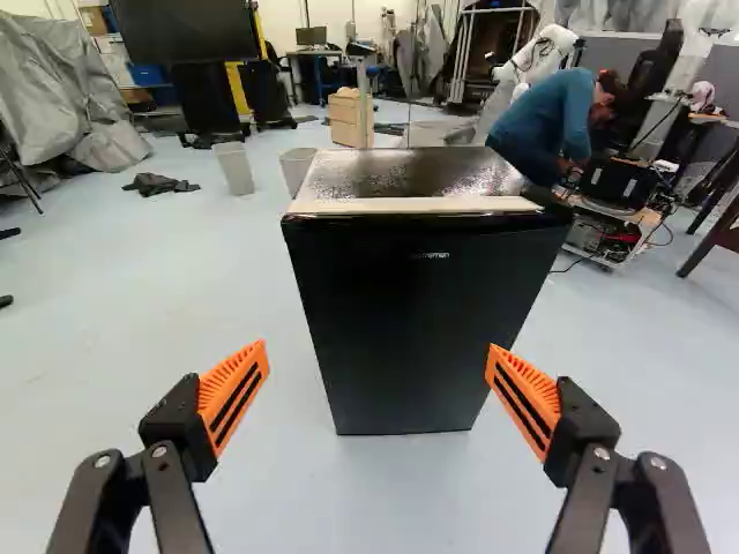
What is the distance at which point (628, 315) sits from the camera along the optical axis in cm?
133.5

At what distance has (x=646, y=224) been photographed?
1360 millimetres

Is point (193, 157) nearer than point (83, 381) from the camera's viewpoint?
No

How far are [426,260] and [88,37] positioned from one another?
409.6 centimetres

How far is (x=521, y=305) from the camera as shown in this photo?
54.3 cm

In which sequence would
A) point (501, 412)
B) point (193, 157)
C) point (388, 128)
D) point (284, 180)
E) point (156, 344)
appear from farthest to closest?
point (388, 128), point (193, 157), point (284, 180), point (156, 344), point (501, 412)

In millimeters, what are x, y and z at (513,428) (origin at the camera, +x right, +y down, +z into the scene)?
(450, 478, 932)

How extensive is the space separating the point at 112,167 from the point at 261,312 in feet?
11.526

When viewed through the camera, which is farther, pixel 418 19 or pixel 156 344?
pixel 418 19

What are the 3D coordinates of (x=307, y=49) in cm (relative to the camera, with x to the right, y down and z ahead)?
(-147.7, -484.0, 549.7)

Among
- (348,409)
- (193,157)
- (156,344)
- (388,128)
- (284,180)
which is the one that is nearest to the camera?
(348,409)

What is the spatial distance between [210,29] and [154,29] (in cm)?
62.9

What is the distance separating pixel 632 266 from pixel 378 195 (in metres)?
1.914

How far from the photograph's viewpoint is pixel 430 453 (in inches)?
34.63

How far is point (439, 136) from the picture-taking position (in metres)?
3.592

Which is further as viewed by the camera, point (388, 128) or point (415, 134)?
point (388, 128)

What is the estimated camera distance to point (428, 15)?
6197 millimetres

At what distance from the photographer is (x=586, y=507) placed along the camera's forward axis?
0.278 feet

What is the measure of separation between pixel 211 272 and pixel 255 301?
42.5cm

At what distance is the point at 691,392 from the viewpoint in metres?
1.027

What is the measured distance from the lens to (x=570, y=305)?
1.389m

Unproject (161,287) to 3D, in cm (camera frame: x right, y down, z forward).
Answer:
(-120.5, -0.1, 149.9)

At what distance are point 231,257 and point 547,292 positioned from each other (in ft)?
6.055
